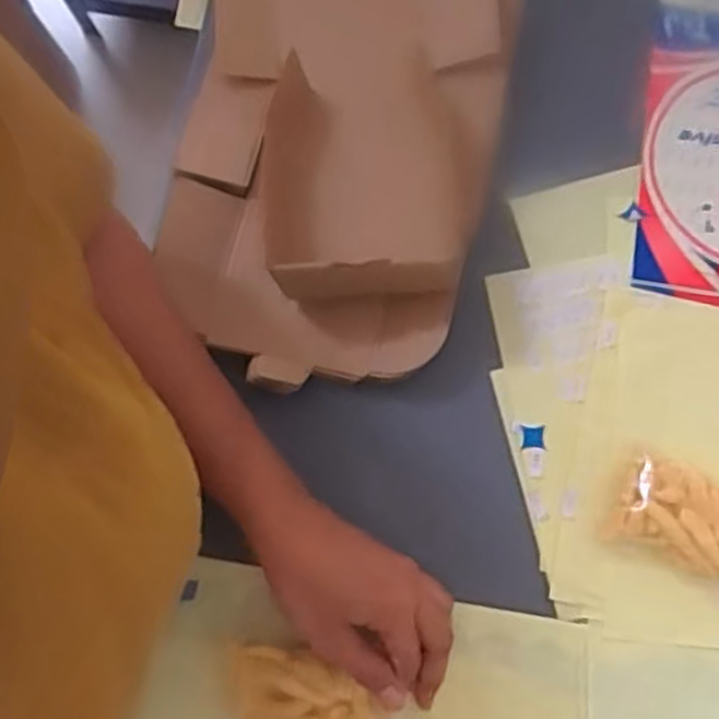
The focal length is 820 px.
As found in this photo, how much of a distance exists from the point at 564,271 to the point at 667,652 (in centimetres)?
24.4

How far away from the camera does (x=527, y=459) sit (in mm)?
519

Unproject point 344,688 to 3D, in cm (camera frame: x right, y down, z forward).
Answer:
(-0.8, 18.5, 46.8)

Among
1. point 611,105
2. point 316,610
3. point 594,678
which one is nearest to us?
point 316,610

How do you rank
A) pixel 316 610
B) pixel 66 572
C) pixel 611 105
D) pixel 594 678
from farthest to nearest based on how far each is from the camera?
pixel 611 105
pixel 594 678
pixel 316 610
pixel 66 572

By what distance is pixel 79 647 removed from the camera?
0.973 feet

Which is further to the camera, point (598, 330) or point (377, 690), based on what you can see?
point (598, 330)

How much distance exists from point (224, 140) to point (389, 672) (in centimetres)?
34.0

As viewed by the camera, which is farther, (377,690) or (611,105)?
(611,105)

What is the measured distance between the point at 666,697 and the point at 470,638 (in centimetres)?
12.0

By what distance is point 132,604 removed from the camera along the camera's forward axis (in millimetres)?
315

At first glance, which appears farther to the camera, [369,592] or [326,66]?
[326,66]

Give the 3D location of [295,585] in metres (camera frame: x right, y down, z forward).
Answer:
(-0.034, 0.121, 0.447)

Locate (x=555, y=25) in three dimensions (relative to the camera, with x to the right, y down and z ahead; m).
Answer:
(0.163, -0.277, 0.669)

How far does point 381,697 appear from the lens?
1.517 ft

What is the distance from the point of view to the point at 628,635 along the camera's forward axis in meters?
0.50

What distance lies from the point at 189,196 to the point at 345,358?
0.15 m

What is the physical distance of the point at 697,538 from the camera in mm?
480

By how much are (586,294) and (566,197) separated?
0.231 feet

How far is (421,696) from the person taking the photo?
481mm

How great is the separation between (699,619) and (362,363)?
0.846 feet

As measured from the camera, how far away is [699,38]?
556 mm

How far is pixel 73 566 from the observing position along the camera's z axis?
292mm
